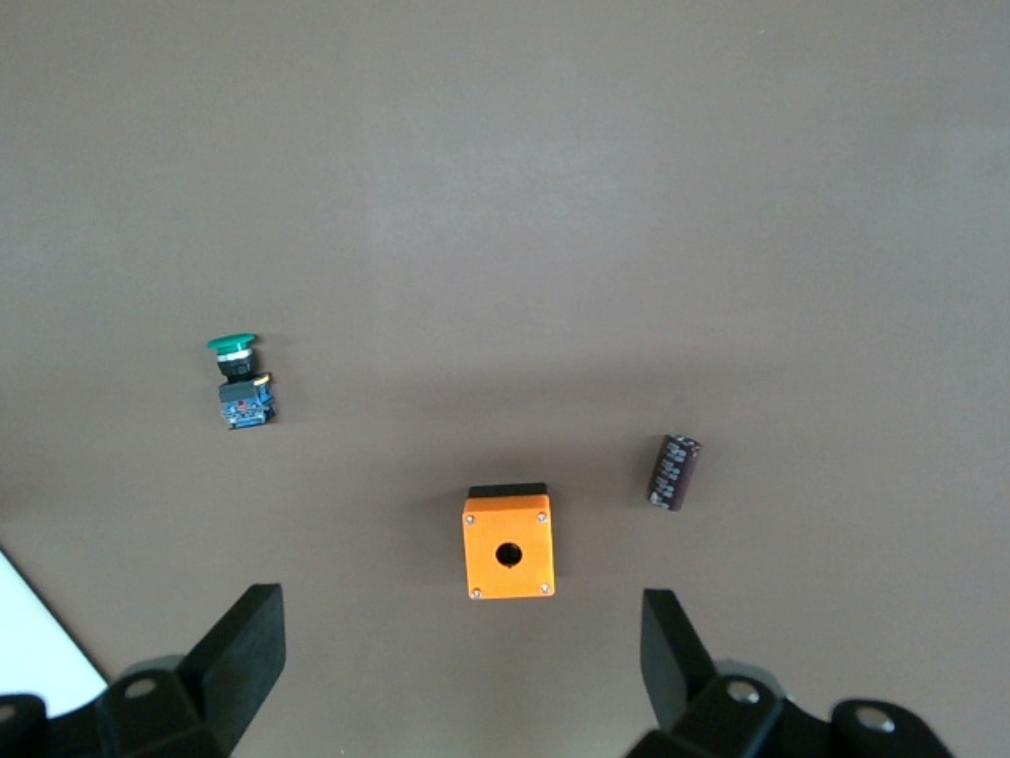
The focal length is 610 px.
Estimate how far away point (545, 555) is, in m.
0.503
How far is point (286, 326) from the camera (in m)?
0.535
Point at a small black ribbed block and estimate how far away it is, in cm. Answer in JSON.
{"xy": [674, 472], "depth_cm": 52.1}
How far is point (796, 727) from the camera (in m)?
0.102
